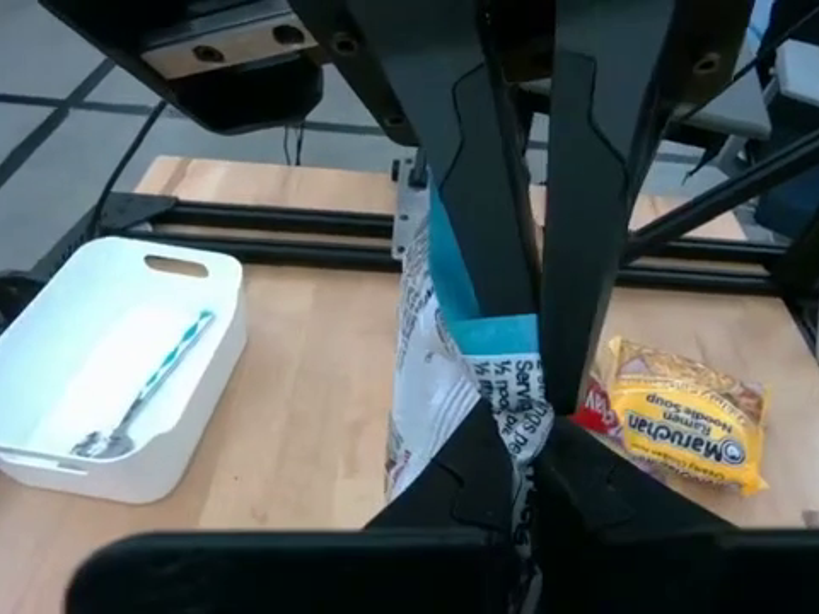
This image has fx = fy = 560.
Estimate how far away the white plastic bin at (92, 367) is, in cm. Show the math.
Physical span: about 20.6 cm
Opposite edges: (36, 487), (157, 244)
Apparent span = sqrt((157 - 36)^2 + (487 - 244)^2) = 271 px
Depth = focal length * physical span / apparent span = 560 * 20.6 / 271 = 42.6 cm
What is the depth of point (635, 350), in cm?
51.5
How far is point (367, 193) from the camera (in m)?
0.67
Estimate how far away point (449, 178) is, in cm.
8.7
